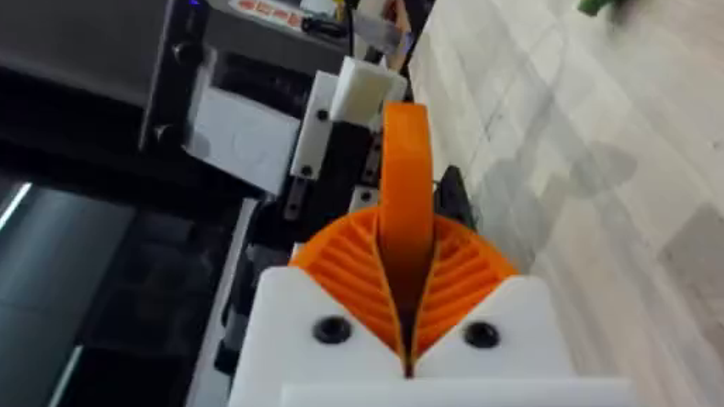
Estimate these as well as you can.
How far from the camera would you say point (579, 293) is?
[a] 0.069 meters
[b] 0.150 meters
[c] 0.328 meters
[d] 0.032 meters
c

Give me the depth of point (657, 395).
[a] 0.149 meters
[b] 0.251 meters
b

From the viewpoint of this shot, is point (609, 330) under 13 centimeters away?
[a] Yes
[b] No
b

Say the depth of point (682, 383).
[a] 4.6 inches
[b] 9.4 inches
b

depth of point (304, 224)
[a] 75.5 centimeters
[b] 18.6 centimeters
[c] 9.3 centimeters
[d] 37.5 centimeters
d

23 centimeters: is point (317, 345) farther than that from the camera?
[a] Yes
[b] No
b

